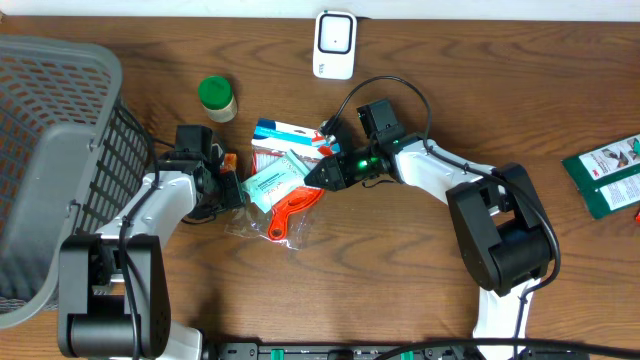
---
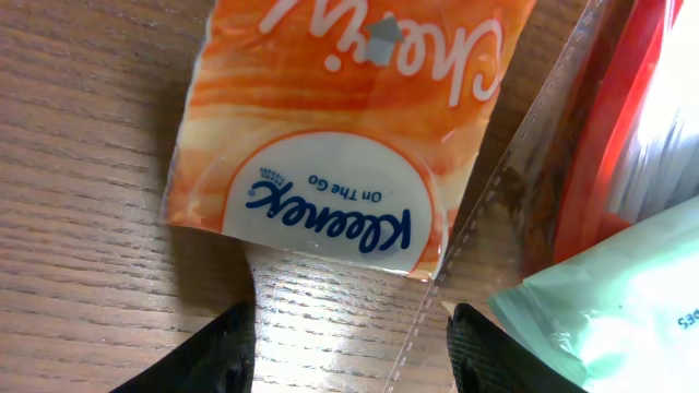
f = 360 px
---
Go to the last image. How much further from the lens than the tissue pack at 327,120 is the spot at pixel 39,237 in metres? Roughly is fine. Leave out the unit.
0.03

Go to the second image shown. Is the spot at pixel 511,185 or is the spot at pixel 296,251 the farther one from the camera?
spot at pixel 511,185

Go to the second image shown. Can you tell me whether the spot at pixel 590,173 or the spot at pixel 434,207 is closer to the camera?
spot at pixel 434,207

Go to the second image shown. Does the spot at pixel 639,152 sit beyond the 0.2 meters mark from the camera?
No

